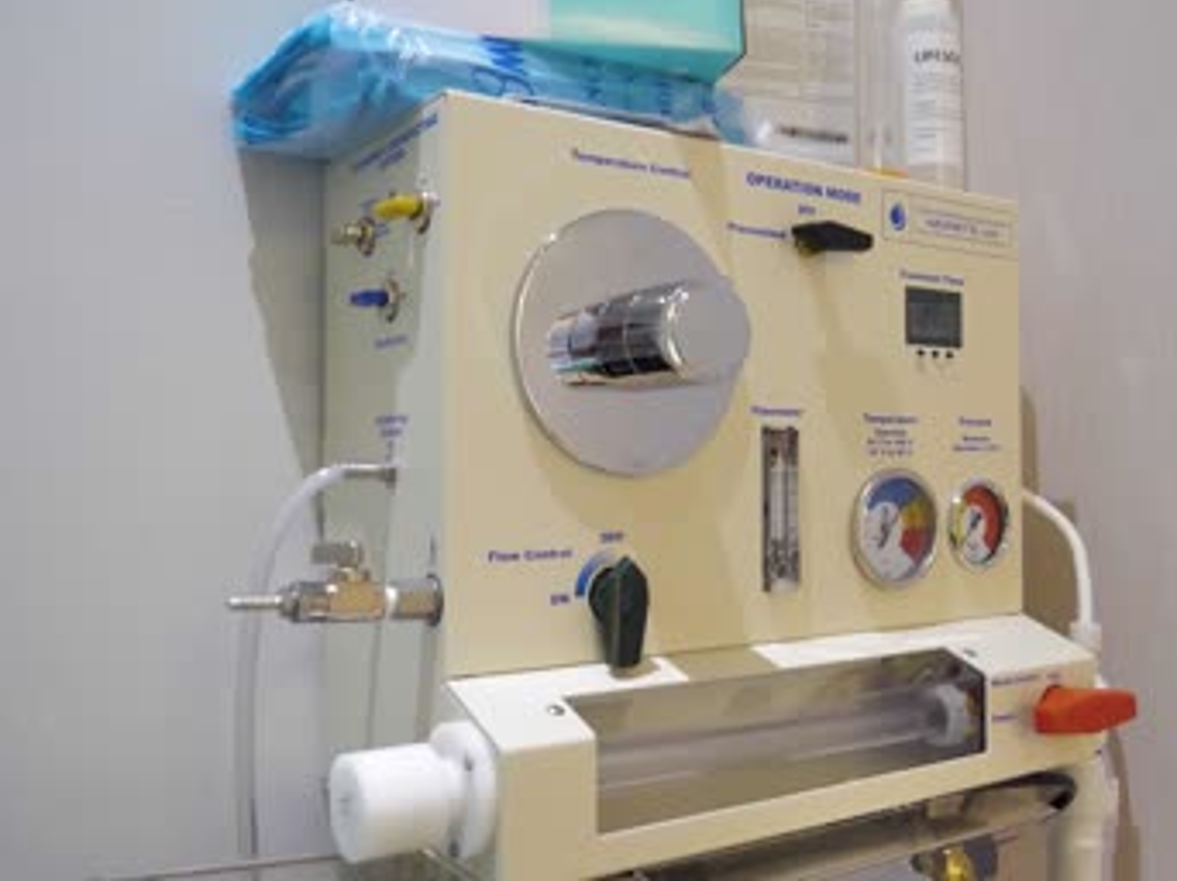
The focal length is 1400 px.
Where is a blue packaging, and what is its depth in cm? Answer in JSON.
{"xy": [418, 67], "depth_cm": 69.2}
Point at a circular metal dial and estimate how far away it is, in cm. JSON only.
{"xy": [896, 528], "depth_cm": 81.9}
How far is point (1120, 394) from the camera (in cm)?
97.3
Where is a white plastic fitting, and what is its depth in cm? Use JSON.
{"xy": [414, 796], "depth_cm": 59.7}
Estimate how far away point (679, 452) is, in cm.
71.9
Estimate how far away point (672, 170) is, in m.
0.733
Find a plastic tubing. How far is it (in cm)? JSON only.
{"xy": [252, 641], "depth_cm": 74.9}
